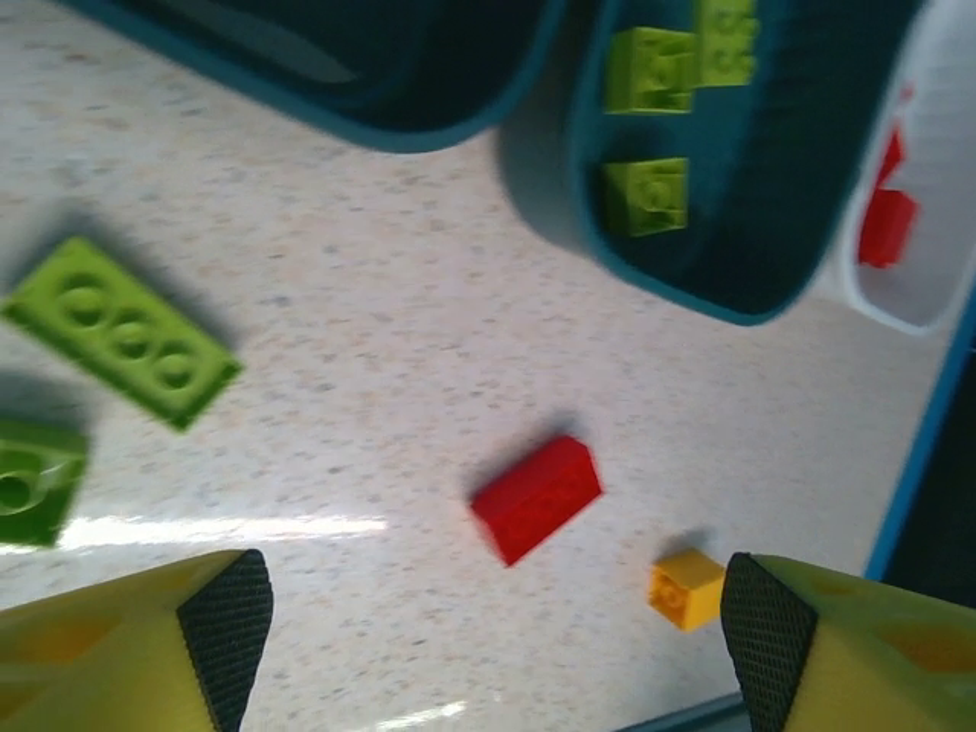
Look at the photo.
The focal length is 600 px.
Prompt: If someone wants the gripper to back off from the green lego near (80, 304), which way, right or left, should they move it in the camera's view?
Response: right

Prompt: Picture this frame reflected across its horizontal center line. On which side of the red lego near (554, 484), left or right, does the green lego near (80, 304) land?
Response: left

Prompt: Zoomed in at the bottom of this image and scrolling up, which of the green lego near (80, 304) or the red lego near (554, 484) comes into view first?
Response: the red lego

Prompt: Suppose the image is mirrored top-to-bottom; is the green lego near (80, 304) then positioned higher in it than the orange lego near (687, 580)?
Response: no

